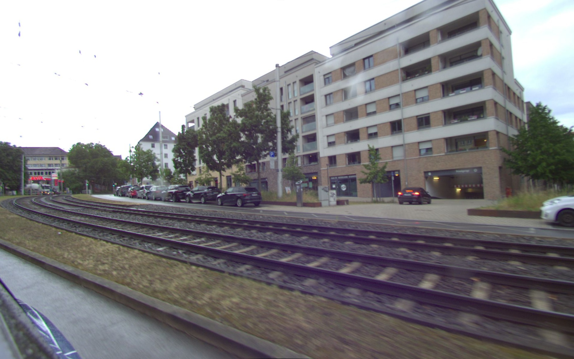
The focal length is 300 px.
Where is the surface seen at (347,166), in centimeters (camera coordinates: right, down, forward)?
(869, -161, 3994)

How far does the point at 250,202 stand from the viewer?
832 inches

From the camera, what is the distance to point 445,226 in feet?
35.0

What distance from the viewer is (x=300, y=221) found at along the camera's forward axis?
39.7ft

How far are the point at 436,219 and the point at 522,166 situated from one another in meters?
21.6

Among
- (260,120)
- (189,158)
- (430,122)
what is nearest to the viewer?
(260,120)

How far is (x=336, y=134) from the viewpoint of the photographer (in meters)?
41.2

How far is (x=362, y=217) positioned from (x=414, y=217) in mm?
2280

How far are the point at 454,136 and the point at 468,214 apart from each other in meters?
21.1

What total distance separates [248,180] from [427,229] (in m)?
37.8

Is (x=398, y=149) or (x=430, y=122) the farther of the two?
(x=398, y=149)

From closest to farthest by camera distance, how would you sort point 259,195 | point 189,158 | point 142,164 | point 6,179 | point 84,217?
point 84,217 → point 259,195 → point 189,158 → point 142,164 → point 6,179

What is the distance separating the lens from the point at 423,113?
32.6 meters

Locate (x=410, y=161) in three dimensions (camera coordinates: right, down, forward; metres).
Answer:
(14.50, -1.80, 33.72)

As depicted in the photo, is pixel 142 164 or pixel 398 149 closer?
pixel 398 149

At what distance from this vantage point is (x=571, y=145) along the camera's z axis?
26175 millimetres

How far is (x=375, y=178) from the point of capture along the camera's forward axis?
1144 inches

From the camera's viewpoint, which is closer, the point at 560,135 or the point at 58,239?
the point at 58,239

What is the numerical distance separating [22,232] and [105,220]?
3862 millimetres

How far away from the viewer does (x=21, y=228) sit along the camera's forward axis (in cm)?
971

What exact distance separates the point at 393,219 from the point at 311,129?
1288 inches

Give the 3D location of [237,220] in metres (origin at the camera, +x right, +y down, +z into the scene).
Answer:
(-1.84, 1.66, 12.27)

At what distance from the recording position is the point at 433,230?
898 centimetres
